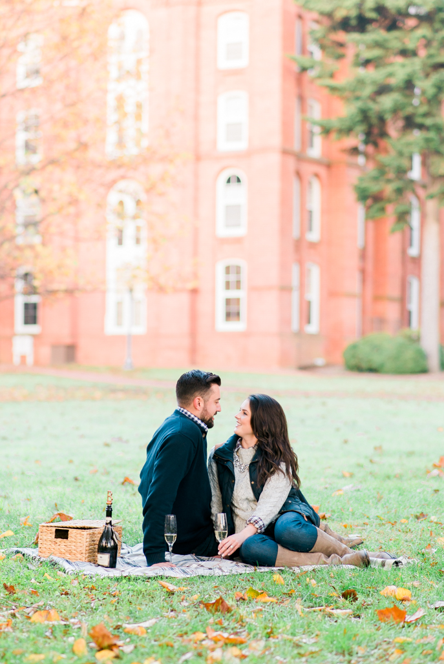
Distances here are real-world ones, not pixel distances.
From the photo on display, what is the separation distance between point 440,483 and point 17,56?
14166mm

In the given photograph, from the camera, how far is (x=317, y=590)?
4780 millimetres

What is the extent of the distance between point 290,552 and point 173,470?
92cm

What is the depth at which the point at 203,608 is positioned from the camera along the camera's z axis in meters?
4.43

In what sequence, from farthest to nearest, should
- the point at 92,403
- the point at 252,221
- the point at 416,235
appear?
the point at 416,235 > the point at 252,221 > the point at 92,403

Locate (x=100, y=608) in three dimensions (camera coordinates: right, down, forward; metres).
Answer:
(-0.62, 1.42, 4.39)

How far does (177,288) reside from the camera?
32086mm

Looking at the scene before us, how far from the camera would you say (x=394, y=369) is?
2991 centimetres

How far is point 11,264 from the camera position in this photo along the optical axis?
2164 centimetres

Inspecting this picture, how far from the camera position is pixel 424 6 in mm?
26659

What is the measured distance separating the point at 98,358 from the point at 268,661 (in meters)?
31.5

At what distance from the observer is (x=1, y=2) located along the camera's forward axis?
18435mm

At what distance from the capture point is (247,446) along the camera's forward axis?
5429 mm

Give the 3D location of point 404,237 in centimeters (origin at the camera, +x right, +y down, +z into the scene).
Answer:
(846, -439, 3937)

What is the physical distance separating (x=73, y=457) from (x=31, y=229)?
13.9 m

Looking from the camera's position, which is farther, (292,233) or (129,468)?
(292,233)

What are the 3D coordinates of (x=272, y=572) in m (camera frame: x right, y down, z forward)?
(0.31, 1.46, 5.20)

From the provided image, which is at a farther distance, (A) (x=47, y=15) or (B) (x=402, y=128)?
(B) (x=402, y=128)

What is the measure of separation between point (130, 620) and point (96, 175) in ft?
91.4

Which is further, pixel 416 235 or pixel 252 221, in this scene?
pixel 416 235

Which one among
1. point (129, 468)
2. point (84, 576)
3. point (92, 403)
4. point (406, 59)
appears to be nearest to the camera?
point (84, 576)

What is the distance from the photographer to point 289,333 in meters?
32.2

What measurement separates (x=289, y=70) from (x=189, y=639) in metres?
30.8
